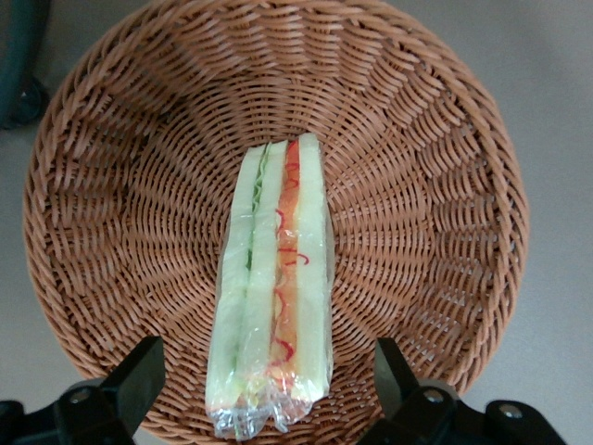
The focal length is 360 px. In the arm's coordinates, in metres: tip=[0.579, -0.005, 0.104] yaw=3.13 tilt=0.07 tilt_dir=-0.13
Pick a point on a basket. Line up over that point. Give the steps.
Basket: at (149, 129)
Going straight down, the gripper lands at: (272, 342)
Error right in the picture ≈ -0.091 m
Error up in the picture ≈ 0.106 m
Picture right, in the arm's axes = (cos(yaw), sin(yaw)) = (cos(3.13), sin(3.13)) = (-1.000, 0.012)
Picture up, in the arm's axes = (-sin(yaw), cos(yaw)) = (-0.012, -1.000)
Move = error right × picture right + error up × picture up = -0.091 × (-1.000, 0.012) + 0.106 × (-0.012, -1.000) = (0.090, -0.107) m
Target = tip + move = (0.579, -0.005) + (0.090, -0.107) = (0.669, -0.112) m
Distance to move = √(0.090² + (-0.107)²) = 0.140 m
Lined up already (within 0.02 m)? 0.140 ≥ 0.02, so no
